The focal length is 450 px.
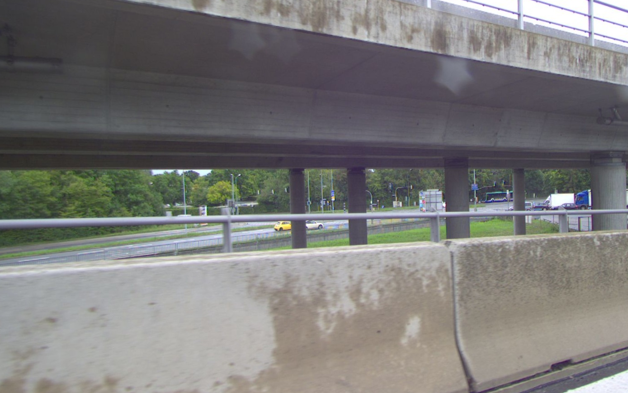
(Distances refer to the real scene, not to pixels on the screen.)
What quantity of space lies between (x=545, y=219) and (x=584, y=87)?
58.8 metres

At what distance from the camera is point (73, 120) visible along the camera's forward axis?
8140mm

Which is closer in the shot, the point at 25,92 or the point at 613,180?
the point at 25,92

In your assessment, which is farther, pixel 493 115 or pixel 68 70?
pixel 493 115

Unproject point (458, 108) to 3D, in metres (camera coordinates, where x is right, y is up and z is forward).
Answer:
(3.93, 2.29, 11.74)

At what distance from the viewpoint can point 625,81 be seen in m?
9.40

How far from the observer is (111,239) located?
66.2m

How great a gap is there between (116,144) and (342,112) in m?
8.58

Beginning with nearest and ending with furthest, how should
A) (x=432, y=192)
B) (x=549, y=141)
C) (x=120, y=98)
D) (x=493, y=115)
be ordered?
(x=120, y=98) → (x=493, y=115) → (x=549, y=141) → (x=432, y=192)

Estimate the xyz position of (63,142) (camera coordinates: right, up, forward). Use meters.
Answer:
(-7.68, 1.60, 14.52)

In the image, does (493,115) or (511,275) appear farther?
(493,115)

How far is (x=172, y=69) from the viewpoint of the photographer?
8.38 m

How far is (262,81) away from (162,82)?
190 cm

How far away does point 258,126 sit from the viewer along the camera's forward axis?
9.59 metres

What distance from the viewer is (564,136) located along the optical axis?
14.0 meters

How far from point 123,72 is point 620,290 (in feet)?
26.5

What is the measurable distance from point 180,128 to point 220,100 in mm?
937

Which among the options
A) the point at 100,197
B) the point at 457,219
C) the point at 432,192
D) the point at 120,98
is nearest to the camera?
the point at 120,98

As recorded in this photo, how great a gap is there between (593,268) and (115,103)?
7.85 m

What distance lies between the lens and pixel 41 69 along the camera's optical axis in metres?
6.63

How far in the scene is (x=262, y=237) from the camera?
60.3 metres

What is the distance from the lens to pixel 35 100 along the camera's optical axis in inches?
308

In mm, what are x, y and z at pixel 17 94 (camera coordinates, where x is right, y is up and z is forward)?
(-4758, 1583, 7666)
